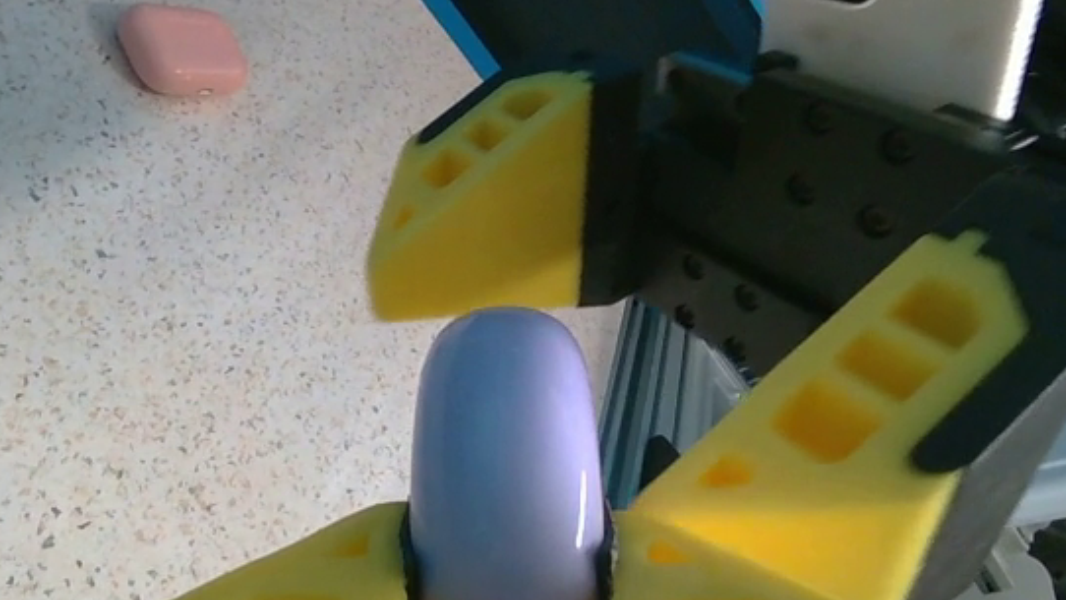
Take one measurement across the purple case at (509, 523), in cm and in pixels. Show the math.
True size ≈ 2.0 cm
Edges: (410, 523), (604, 523)
Size in pixels = 604 - 410 = 194 px
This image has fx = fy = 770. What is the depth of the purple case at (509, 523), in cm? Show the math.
Distance from the camera = focal length * true size / size in pixels = 770 * 2.0 / 194 = 7.9 cm
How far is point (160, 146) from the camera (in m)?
0.35
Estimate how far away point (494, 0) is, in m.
0.67
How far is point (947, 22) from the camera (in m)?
0.13
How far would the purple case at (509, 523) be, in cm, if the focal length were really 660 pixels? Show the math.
Distance from the camera = focal length * true size / size in pixels = 660 * 2.0 / 194 = 6.8 cm
